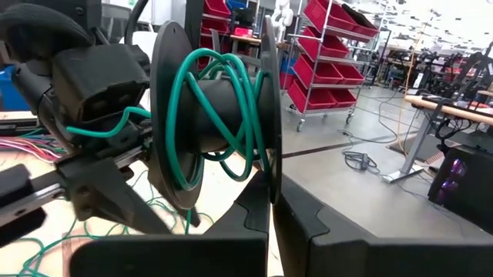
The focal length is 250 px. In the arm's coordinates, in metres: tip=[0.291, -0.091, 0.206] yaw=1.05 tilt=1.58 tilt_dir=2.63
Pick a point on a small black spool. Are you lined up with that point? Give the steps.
Small black spool: at (199, 138)
Going straight down, the gripper lands at: (271, 182)
Offset right in the image ≈ -0.034 m
Offset up in the image ≈ 0.014 m
Image right, in the arm's axes = (cos(yaw), sin(yaw)) = (cos(1.05), sin(1.05)) = (0.498, 0.867)
Image up, in the arm's axes = (-sin(yaw), cos(yaw)) = (-0.867, 0.498)
Move = offset right × image right + offset up × image up = -0.034 × (0.498, 0.867) + 0.014 × (-0.867, 0.498) = (-0.029, -0.023) m
Goal = tip + move = (0.291, -0.091) + (-0.029, -0.023) = (0.262, -0.114) m
Length of the move = √((-0.029)² + (-0.023)²) = 0.037 m
Lined up (within 0.02 m)? 0.037 ≥ 0.02, so no
